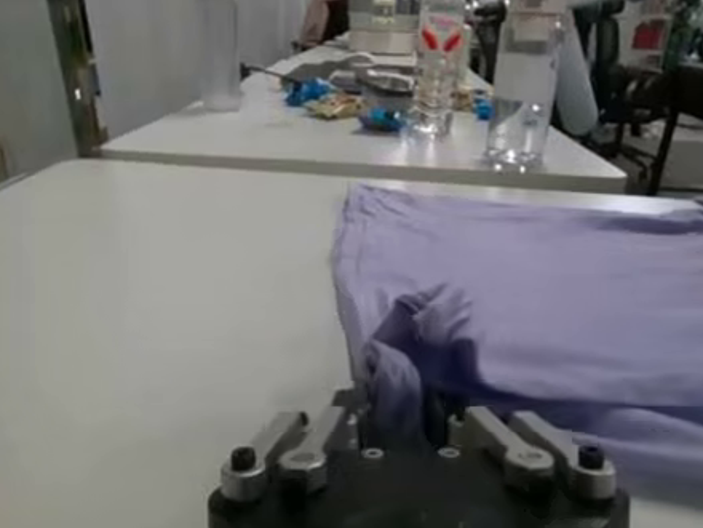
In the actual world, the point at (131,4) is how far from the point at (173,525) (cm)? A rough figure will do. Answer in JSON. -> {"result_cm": 237}
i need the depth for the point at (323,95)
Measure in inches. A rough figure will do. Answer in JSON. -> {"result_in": 34}
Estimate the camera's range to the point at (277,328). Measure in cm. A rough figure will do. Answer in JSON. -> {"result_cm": 27}
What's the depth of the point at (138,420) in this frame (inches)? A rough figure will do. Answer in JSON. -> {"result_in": 8}
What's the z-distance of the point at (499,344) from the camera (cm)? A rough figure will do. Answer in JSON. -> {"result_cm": 27}
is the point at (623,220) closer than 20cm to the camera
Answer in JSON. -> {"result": false}
